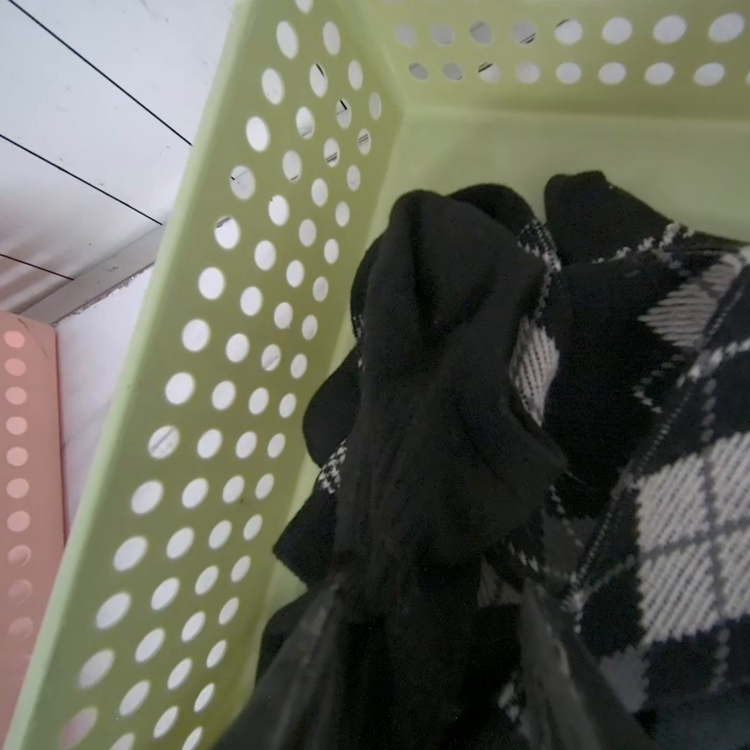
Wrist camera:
The gap from the gripper tips to the green basket seen at (235, 315) is around 3.9 inches.
The TCP, moving up or down in the tool frame to center on the black-and-grey argyle sock seen at (734, 480), needs to go 1.2 inches up.
In the photo, the black-and-grey argyle sock seen at (734, 480) is found to the right of the gripper.
Only counting the approach direction, the black-and-grey argyle sock seen at (734, 480) is forward of the fingertip plane by 0.2 inches.
